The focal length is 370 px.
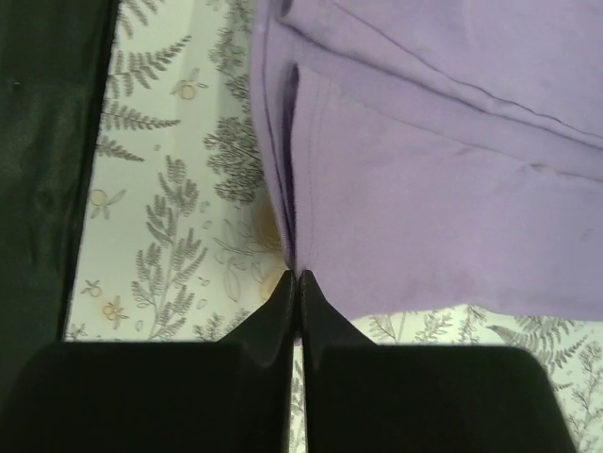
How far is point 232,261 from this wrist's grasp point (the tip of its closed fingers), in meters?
0.080

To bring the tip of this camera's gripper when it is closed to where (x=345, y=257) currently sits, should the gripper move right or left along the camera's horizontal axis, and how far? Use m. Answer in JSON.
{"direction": "right", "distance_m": 0.028}

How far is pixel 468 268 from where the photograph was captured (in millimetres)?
253

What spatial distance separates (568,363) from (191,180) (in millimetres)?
330

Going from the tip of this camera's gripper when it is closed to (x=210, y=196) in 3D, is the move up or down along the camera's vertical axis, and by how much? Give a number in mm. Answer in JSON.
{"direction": "up", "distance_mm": 38}

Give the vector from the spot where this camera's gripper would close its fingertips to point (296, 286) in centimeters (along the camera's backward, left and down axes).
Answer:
(2.5, 0.0, 0.0)

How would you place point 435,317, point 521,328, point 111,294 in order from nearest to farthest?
point 111,294 → point 435,317 → point 521,328

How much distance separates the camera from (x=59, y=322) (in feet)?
0.659

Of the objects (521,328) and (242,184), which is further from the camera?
(521,328)

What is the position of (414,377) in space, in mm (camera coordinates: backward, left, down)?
(-32, -10, 13)

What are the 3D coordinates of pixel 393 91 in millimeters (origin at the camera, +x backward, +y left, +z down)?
(-217, -54, -82)

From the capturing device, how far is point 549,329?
29.1 cm

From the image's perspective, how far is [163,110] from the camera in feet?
0.635

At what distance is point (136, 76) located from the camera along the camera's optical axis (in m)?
0.187

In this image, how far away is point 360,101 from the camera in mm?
214

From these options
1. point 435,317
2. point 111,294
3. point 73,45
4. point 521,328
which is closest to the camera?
point 73,45

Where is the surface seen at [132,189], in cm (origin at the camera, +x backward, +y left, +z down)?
(-19.7, 9.1, -2.2)

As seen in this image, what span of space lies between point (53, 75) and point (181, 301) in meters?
0.133

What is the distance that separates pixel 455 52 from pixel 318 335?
21.1 centimetres

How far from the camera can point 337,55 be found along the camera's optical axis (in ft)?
0.672

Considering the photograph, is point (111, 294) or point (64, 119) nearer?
point (64, 119)

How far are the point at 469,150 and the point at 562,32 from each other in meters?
0.100

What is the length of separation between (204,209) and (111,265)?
59 mm

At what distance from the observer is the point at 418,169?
23.1 centimetres

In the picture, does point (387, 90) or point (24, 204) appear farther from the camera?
point (387, 90)

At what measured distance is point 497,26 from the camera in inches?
8.98

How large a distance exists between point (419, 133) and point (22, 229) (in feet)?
0.744
